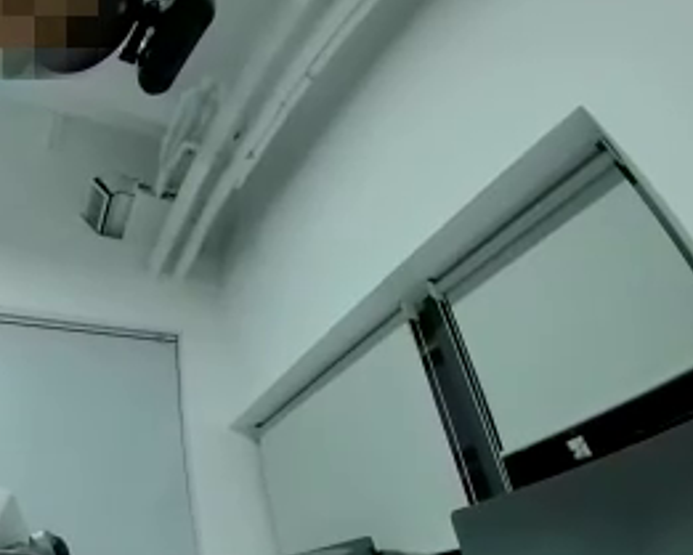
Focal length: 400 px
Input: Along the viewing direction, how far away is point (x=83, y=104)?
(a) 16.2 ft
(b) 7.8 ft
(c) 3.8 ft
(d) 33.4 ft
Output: b
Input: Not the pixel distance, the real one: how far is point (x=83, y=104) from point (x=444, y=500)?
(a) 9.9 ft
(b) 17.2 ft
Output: a
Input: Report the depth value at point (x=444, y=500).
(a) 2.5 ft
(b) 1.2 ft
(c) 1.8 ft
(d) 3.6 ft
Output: d
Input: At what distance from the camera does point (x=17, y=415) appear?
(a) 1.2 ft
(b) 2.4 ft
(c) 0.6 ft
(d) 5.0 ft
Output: d
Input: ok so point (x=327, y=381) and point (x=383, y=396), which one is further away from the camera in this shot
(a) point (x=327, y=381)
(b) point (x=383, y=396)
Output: a
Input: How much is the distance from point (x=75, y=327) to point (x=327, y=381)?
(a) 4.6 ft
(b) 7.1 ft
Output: a
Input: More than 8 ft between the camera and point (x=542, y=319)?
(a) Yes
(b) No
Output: b
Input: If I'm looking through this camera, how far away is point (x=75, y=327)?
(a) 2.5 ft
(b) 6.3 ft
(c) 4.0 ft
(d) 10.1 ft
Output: b
